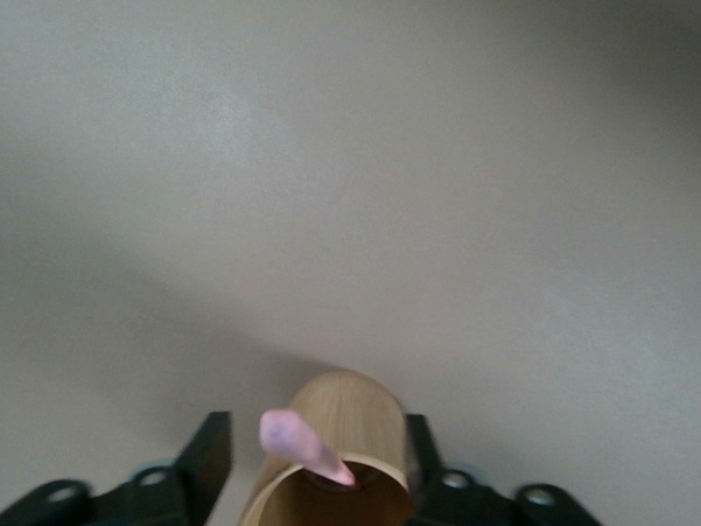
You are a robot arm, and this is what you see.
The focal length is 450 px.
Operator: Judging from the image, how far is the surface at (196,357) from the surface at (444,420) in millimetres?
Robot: That's roughly 167 mm.
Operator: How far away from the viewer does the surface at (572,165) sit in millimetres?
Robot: Maybe 286 mm.
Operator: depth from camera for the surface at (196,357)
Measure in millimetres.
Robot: Close to 292 mm.
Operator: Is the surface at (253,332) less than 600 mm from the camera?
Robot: yes
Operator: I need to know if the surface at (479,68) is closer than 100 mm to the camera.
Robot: no
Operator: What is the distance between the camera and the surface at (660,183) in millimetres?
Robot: 286 mm, roughly.
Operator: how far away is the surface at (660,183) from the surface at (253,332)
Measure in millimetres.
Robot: Around 277 mm.
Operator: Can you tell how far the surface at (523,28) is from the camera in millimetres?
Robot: Depth: 283 mm.
